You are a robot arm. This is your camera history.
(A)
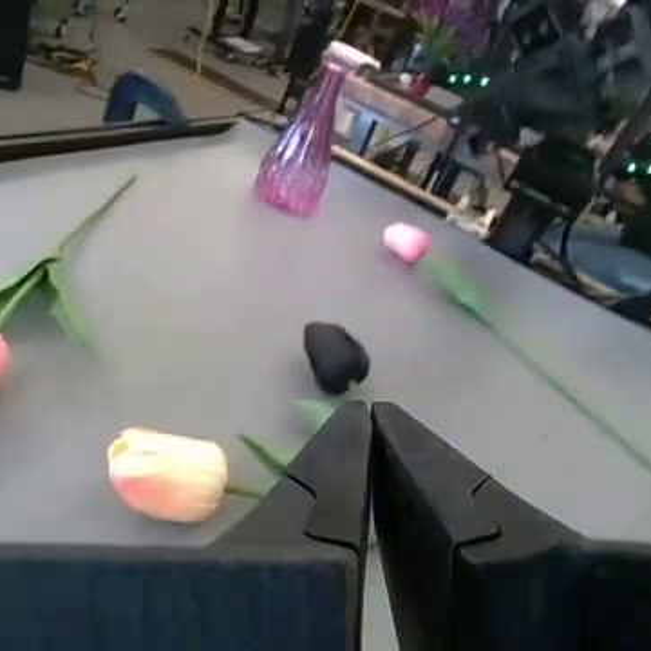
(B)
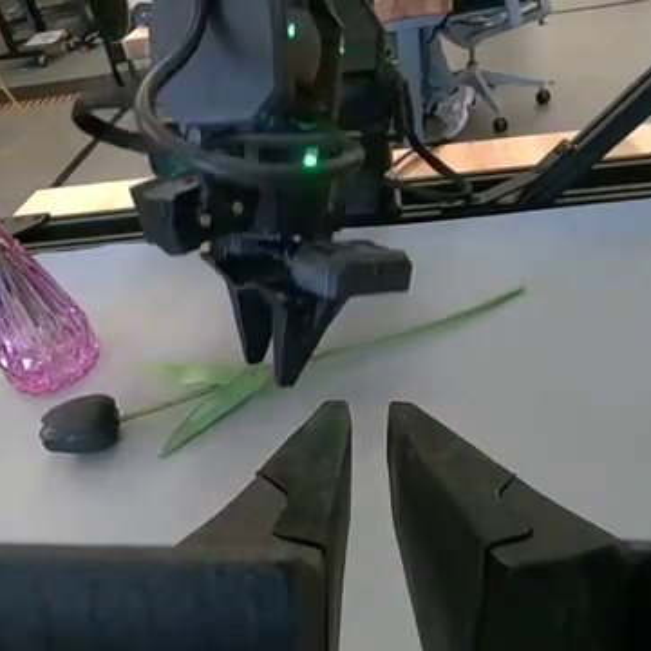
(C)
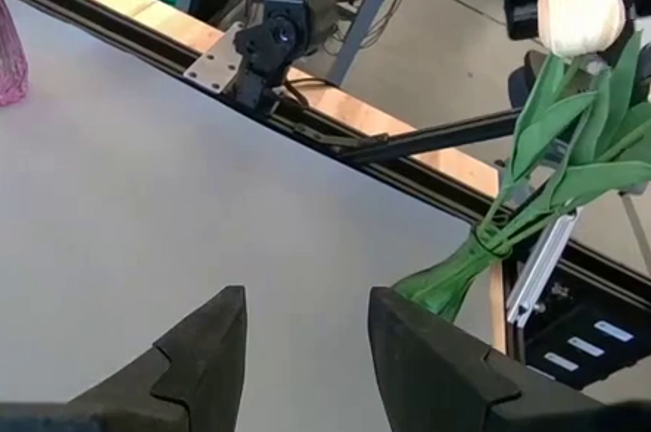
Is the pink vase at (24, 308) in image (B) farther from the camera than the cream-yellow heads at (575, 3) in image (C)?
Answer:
Yes
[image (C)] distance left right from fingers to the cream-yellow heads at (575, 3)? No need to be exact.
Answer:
Right by 5 inches
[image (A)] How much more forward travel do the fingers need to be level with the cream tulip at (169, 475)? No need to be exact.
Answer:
About 4 inches
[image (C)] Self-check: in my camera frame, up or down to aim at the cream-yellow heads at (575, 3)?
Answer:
Up
